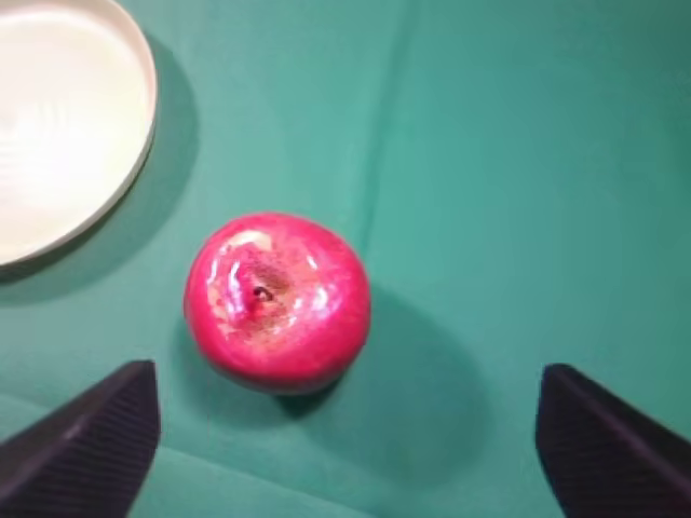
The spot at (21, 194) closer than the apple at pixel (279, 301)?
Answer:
No
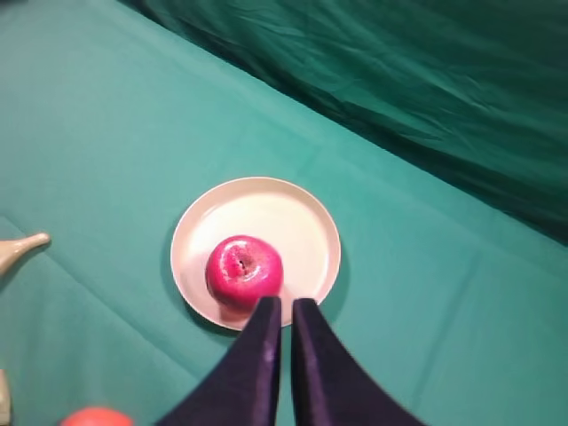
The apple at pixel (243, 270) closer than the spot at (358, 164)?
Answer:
Yes
